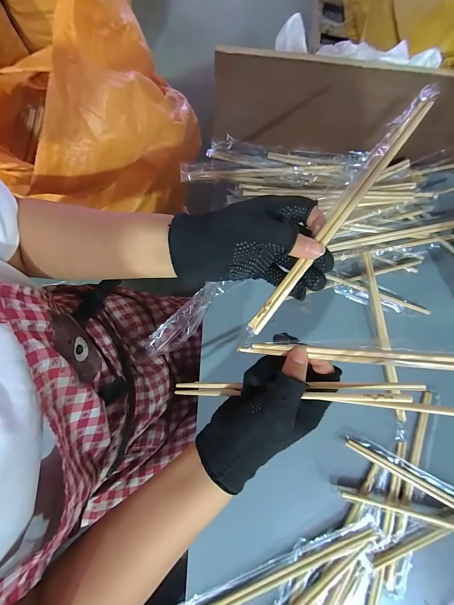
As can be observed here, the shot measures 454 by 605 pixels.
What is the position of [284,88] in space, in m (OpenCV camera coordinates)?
(0.069, -0.258, 0.314)

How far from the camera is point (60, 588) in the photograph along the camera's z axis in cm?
21.8

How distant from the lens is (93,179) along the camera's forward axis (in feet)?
1.315

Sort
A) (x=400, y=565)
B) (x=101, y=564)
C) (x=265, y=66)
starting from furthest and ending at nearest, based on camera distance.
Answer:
(x=400, y=565) > (x=265, y=66) > (x=101, y=564)

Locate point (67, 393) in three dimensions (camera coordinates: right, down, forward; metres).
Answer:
(-0.148, 0.085, 0.244)

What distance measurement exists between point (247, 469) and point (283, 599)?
232 millimetres

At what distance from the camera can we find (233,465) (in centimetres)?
21.9

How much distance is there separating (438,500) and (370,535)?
10.8 cm

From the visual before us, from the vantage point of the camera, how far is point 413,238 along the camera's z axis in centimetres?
39.3

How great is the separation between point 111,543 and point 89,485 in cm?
5.4

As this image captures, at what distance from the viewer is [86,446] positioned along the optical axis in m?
0.278

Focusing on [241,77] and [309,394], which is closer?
[309,394]

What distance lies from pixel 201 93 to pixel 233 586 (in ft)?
4.654

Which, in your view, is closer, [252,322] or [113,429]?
[252,322]

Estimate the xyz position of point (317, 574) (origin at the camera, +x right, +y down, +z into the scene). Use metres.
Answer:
(0.109, 0.328, 0.315)

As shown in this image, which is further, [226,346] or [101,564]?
[226,346]

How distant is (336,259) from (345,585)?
41.5cm

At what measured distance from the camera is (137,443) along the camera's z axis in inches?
15.82

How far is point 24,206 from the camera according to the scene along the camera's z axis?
0.262 metres

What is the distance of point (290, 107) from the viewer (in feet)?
1.115

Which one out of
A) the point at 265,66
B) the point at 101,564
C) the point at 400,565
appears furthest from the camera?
the point at 400,565

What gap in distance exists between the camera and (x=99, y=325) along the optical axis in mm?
400

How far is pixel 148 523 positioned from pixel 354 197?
0.334 metres
